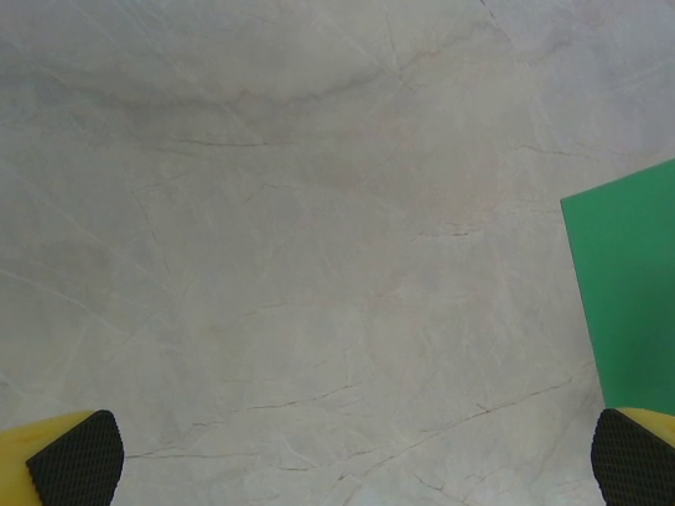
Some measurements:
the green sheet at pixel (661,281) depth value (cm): 28
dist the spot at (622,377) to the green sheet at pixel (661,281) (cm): 6
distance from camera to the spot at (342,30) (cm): 19
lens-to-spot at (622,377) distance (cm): 26
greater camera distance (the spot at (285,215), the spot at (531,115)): spot at (531,115)
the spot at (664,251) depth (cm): 28
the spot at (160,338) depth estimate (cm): 15
